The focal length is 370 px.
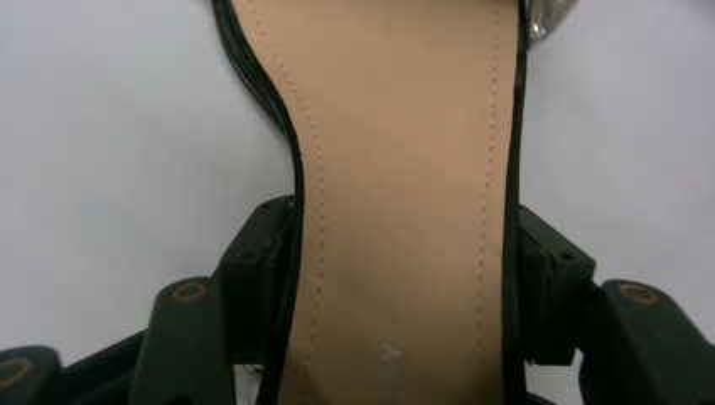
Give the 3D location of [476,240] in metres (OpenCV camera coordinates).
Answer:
(0.024, 0.008, 0.073)

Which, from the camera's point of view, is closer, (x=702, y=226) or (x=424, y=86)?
(x=424, y=86)

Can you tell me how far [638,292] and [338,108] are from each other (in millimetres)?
66

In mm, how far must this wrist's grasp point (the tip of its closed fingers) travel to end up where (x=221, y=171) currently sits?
53

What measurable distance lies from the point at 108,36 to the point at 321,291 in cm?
10.6

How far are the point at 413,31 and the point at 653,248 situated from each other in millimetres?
97

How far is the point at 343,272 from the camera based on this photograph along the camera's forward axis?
72mm

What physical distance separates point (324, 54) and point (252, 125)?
0.040 meters

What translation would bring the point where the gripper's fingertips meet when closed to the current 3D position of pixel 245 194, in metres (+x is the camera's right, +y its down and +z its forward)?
(-0.043, -0.009, 0.000)

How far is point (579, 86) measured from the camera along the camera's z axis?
11.0 cm

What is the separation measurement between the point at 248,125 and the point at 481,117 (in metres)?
0.069

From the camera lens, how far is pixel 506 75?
80mm

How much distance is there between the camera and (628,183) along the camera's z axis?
0.362ft

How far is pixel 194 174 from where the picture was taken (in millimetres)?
113

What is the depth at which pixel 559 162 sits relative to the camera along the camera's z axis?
0.362ft

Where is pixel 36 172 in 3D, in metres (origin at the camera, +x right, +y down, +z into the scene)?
(-0.101, -0.009, 0.114)

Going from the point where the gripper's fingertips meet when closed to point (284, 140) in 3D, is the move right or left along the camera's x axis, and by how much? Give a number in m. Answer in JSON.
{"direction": "left", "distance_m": 0.031}

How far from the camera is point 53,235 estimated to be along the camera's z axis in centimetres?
11.4

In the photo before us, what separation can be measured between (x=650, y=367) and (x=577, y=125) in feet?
0.267

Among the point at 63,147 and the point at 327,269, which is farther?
the point at 63,147

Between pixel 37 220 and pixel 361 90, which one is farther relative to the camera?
pixel 37 220

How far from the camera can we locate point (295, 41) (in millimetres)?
83

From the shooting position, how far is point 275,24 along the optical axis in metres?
0.083

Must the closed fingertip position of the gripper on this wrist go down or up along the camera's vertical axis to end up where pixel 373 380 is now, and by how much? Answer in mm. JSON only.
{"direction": "down", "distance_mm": 26}

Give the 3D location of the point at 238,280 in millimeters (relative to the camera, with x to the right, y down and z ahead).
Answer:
(-22, 14, 67)
